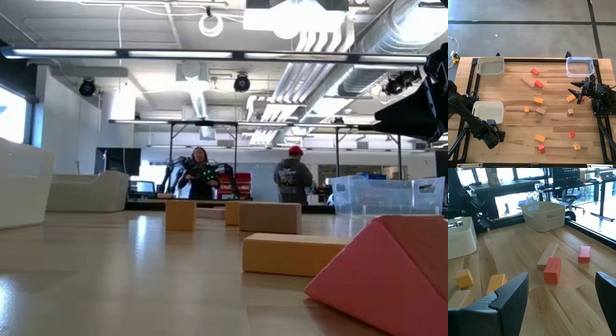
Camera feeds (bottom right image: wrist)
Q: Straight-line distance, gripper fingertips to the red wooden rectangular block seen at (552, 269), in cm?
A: roughly 22.4 cm
